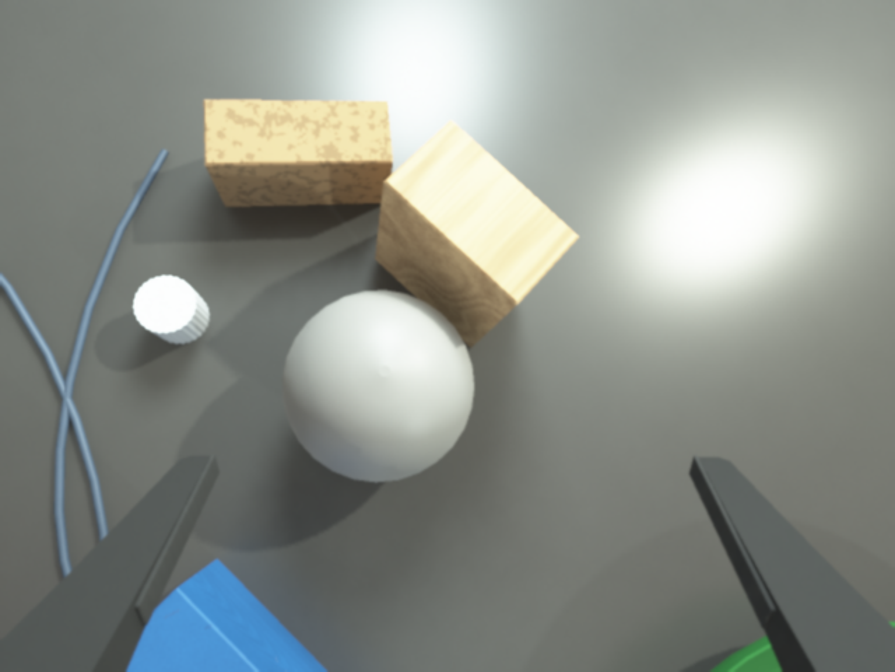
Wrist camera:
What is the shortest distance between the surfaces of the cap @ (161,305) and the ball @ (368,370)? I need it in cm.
4.1
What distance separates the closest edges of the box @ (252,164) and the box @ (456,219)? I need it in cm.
1.4
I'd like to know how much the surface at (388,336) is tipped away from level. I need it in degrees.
22
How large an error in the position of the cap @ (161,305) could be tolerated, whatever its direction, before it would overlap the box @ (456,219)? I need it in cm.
7.1
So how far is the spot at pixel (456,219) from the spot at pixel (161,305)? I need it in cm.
11.4
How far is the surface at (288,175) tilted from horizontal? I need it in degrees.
90
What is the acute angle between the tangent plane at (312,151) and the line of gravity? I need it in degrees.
90
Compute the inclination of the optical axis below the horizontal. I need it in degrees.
75
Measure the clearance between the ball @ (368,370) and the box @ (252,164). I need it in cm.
5.0
